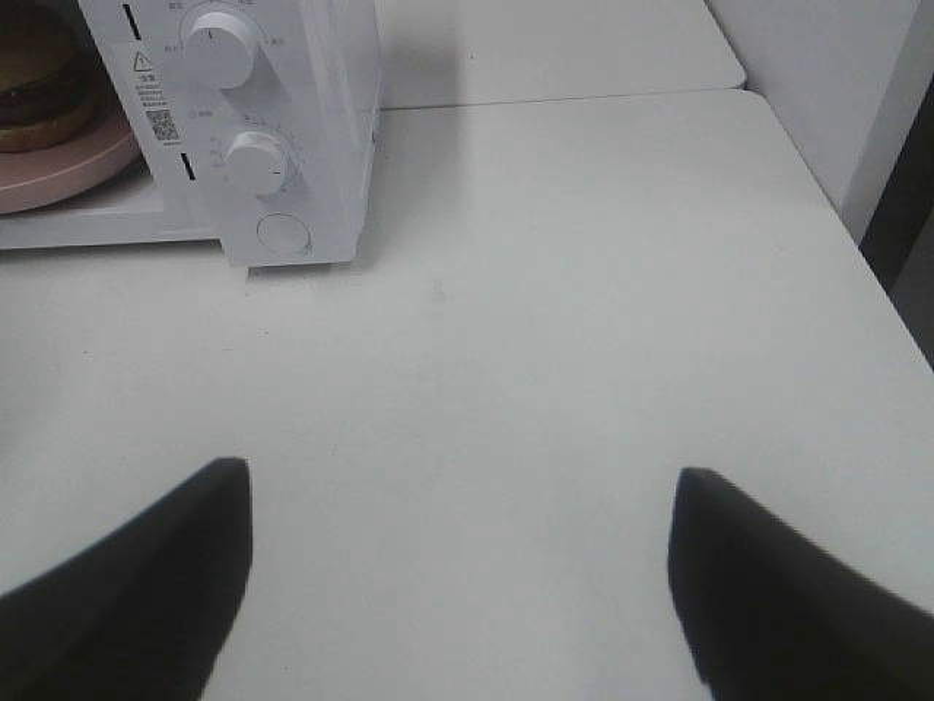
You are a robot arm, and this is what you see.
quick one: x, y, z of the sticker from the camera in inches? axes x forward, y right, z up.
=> (16.1, -7.3, 5.9)
